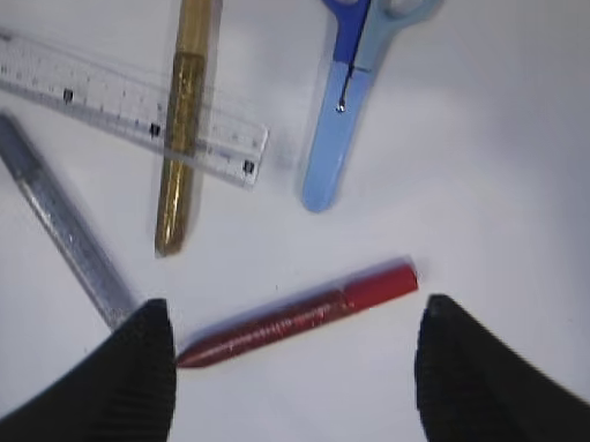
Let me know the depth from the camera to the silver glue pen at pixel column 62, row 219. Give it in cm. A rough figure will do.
29
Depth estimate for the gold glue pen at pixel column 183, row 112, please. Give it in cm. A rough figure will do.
26
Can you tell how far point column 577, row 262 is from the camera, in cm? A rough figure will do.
25
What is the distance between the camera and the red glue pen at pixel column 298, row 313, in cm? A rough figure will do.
27
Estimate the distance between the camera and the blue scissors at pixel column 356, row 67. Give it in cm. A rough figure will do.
25
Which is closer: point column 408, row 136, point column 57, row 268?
point column 408, row 136
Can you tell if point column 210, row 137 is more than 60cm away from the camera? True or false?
False
